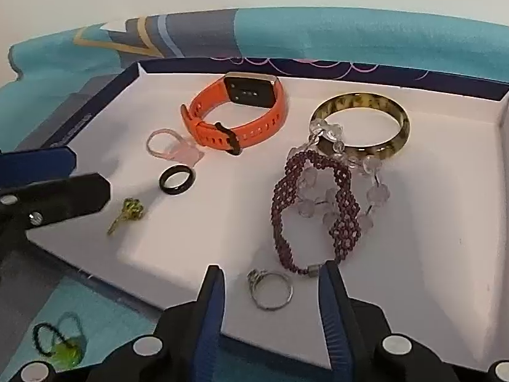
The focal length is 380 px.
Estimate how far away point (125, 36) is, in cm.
37.7
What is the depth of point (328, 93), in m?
0.250
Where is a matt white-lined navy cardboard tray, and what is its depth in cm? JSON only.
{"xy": [449, 259], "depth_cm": 15.7}
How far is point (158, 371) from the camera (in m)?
0.071
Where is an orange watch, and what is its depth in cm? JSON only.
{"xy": [244, 89], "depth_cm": 26.0}
